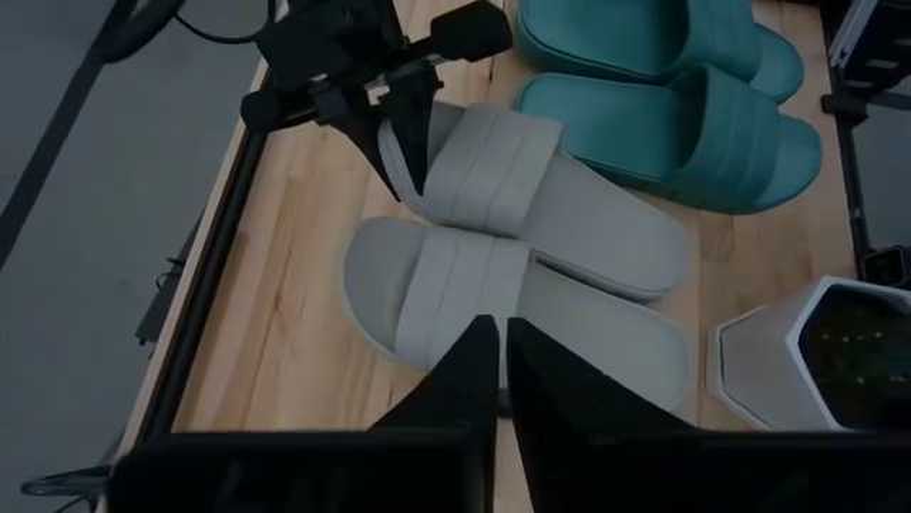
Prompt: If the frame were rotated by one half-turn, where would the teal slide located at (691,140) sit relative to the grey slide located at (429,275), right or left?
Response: Left

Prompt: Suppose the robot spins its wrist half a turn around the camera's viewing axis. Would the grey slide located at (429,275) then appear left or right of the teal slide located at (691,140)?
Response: Right

